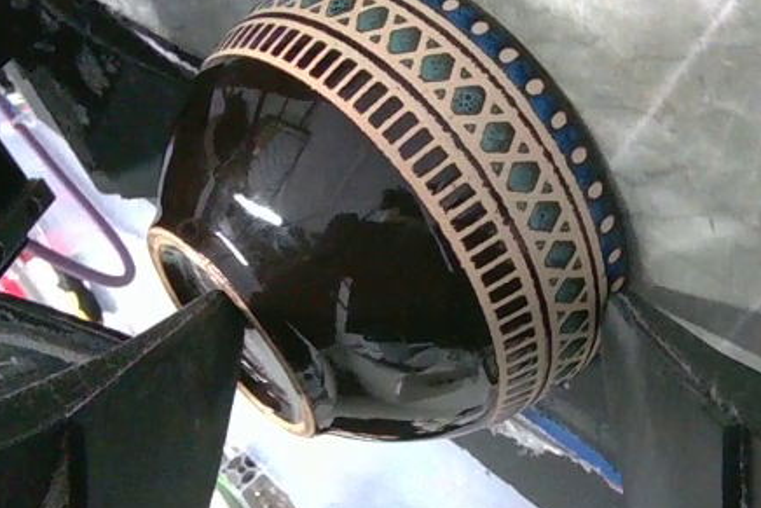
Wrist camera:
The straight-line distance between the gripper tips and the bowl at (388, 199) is 30 millimeters.
